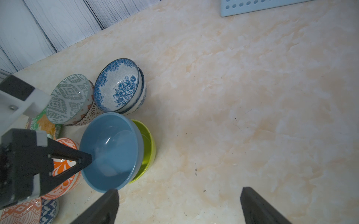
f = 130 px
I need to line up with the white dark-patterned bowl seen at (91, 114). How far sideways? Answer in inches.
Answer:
About 8.0 in to the left.
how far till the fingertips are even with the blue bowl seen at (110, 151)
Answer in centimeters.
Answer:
That'd be 11.9 cm.
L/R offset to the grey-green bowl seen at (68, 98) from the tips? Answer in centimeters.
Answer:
From here, 27.3 cm to the left.
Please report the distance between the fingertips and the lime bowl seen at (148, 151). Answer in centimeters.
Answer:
Around 14.3 cm, I'd say.
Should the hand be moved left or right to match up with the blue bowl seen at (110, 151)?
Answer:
Pretty sure it's left.
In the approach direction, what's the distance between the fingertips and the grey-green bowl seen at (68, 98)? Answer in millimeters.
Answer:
Looks like 231 mm.
